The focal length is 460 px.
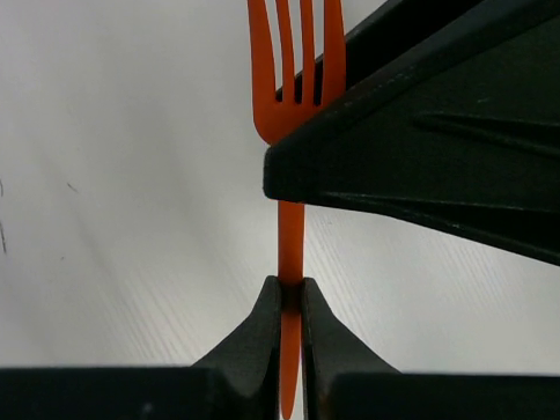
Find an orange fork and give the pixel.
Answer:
(307, 46)

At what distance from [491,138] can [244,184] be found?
0.285 m

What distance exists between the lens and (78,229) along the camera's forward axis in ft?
1.177

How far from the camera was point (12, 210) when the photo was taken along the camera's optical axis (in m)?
0.355

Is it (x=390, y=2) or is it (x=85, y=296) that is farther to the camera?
(x=85, y=296)

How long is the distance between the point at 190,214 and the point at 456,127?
11.58 inches

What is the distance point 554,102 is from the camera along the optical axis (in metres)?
0.087

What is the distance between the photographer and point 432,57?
0.085 m

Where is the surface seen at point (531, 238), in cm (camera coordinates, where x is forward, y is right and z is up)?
(9.9, 5.6, -0.6)

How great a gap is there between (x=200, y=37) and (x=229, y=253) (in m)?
0.171

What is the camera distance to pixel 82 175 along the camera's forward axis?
1.176 feet

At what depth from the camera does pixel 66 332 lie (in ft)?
1.178

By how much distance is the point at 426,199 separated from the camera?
104mm

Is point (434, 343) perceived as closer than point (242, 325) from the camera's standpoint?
No

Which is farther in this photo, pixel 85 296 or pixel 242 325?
pixel 85 296

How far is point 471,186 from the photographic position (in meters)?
0.101

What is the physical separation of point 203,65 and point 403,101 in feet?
0.987

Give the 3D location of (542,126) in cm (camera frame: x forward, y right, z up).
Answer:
(9.0, 5.3, 1.7)
